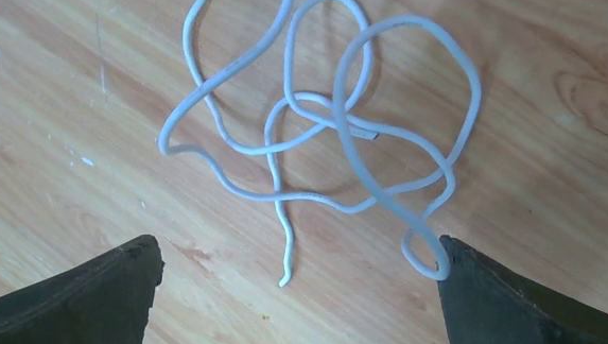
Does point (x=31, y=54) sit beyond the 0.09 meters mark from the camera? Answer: Yep.
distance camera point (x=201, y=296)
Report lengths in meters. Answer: 0.241 meters.
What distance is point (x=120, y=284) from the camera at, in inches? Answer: 4.6 inches.
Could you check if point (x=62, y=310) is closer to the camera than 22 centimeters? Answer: Yep.
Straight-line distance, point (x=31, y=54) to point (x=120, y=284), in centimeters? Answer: 16.1 centimeters.
